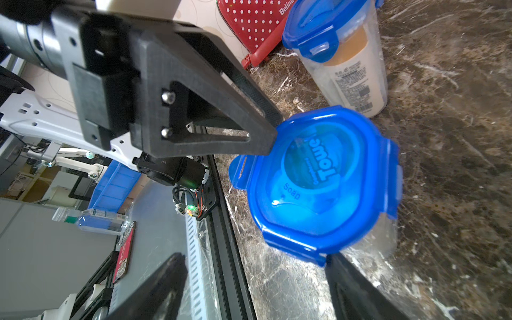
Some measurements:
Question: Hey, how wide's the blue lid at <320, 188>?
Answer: 8.4 cm

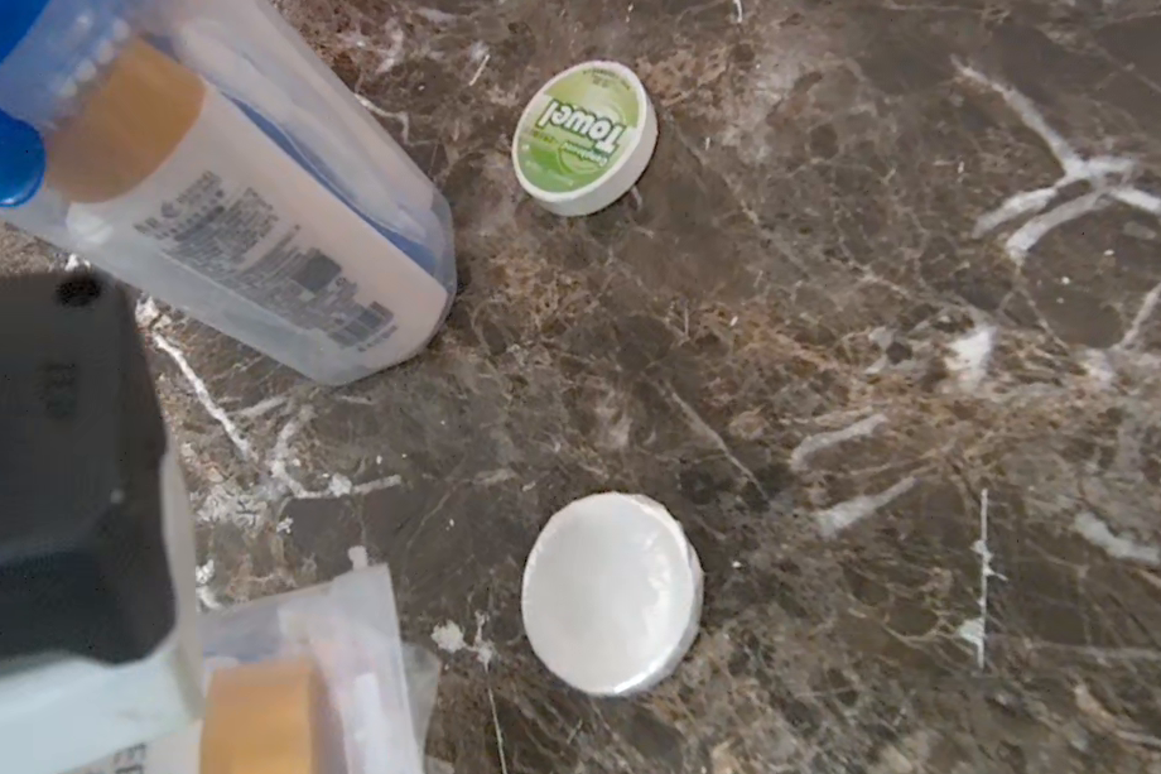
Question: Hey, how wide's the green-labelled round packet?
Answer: 4.4 cm

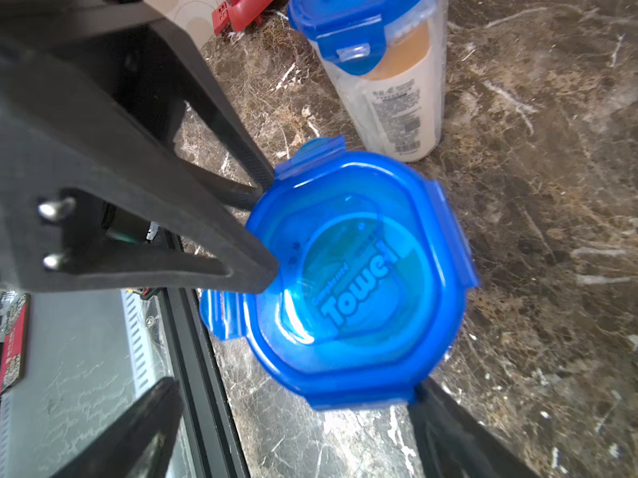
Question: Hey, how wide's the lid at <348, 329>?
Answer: 8.3 cm

